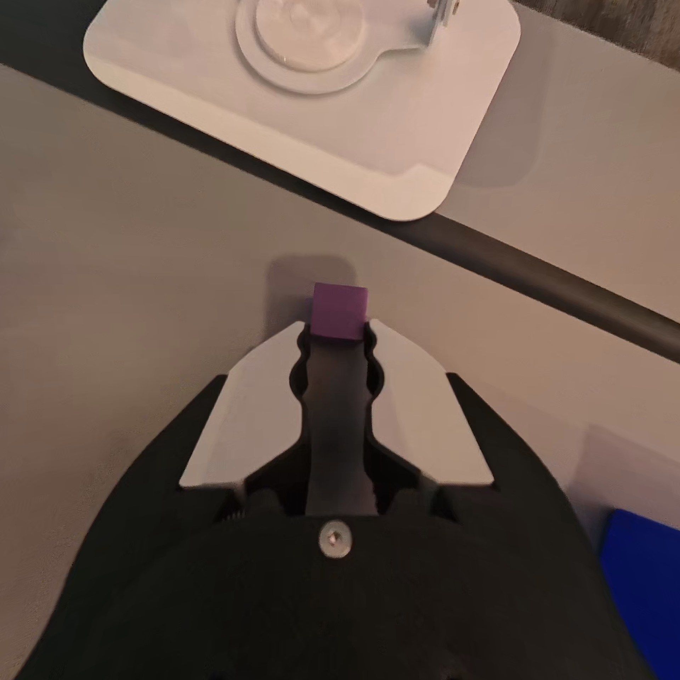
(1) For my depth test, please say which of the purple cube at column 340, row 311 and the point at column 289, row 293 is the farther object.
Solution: point at column 289, row 293
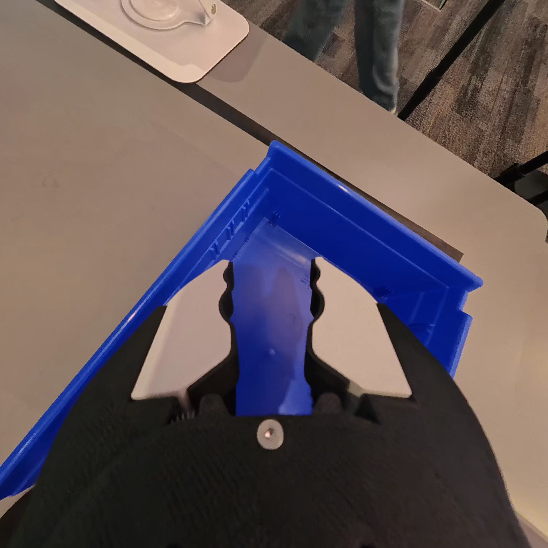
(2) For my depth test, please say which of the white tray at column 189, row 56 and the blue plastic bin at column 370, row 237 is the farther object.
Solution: white tray
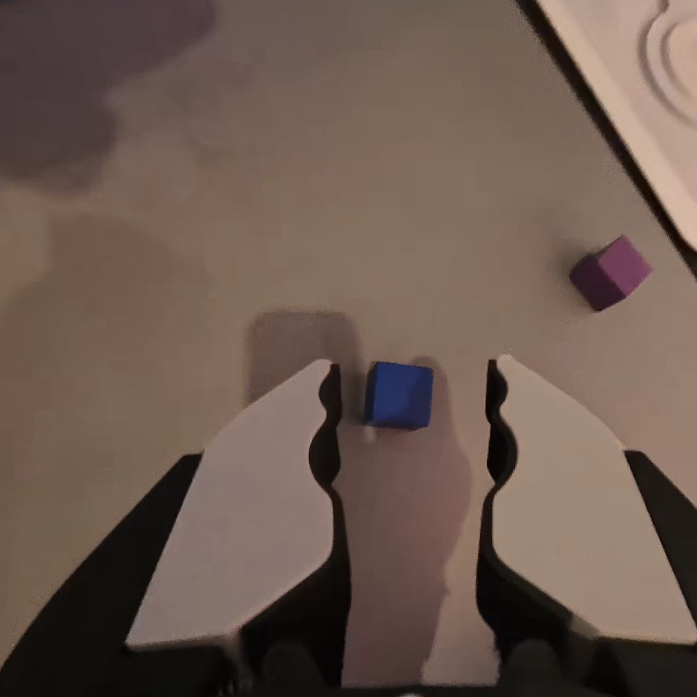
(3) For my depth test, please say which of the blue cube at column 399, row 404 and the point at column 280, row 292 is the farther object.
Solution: point at column 280, row 292
